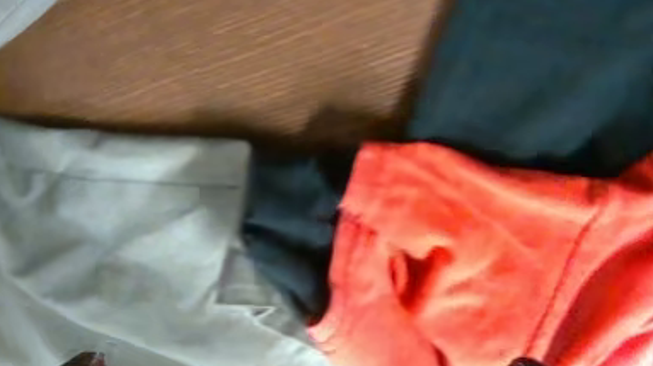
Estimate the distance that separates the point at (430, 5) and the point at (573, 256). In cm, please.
about 12.4 centimetres
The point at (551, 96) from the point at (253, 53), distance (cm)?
about 12.5 centimetres
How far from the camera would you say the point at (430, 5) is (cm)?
about 22.1 centimetres
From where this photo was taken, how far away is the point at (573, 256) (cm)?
about 24.5 centimetres
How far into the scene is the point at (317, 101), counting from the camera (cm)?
about 24.3 centimetres
